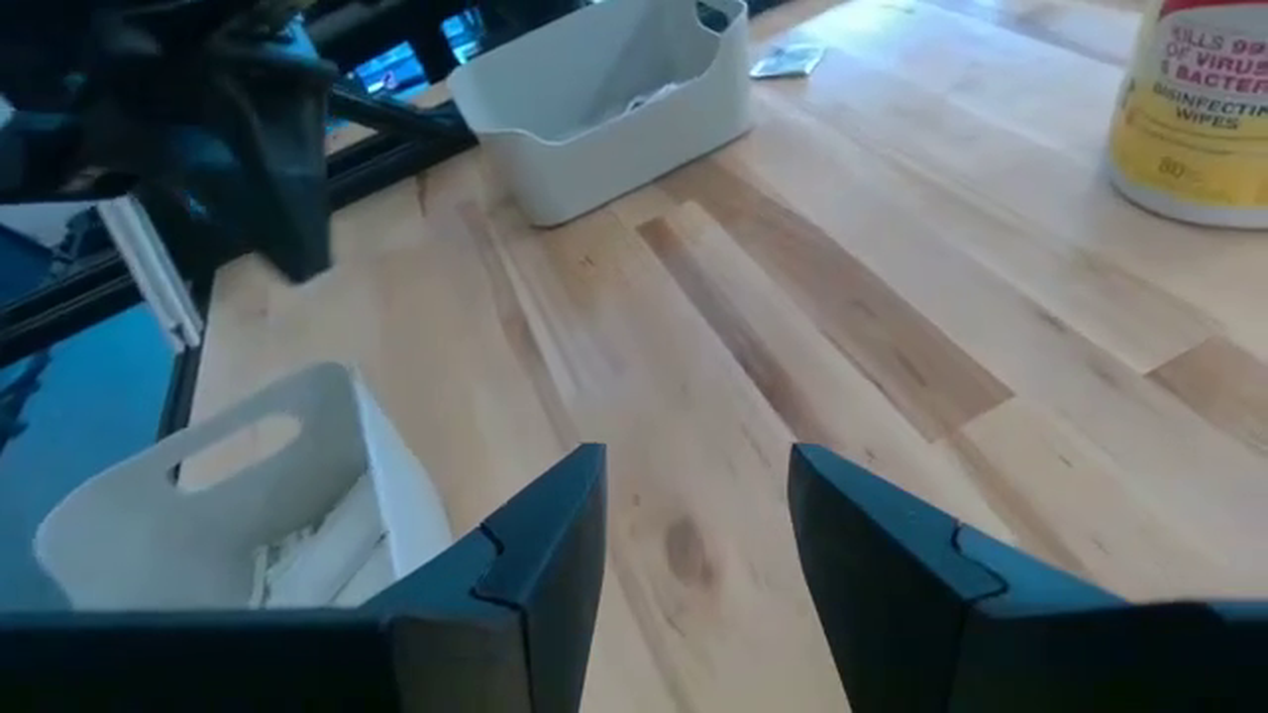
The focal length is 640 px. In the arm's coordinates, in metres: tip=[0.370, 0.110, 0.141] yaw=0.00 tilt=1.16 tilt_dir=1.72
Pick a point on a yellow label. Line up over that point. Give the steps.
Yellow label: pixel (1191, 117)
Spot straight below the gripper: (827, 712)
Offset right in the picture ≈ 0.200 m
Offset up in the picture ≈ 0.200 m
Picture right, in the arm's axes = (cos(yaw), sin(yaw)) = (cos(0.00), sin(0.00)) = (1.000, 0.000)
Picture up, in the arm's axes = (-sin(yaw), cos(yaw)) = (0.000, 1.000)
Move = offset right × picture right + offset up × picture up = 0.200 × (1.000, 0.000) + 0.200 × (0.000, 1.000) = (0.200, 0.200) m
Goal = tip + move = (0.370, 0.110) + (0.200, 0.200) = (0.570, 0.310) m
Distance to move = √(0.200² + 0.200²) = 0.283 m
Already lined up (within 0.02 m)? 0.283 ≥ 0.02, so no
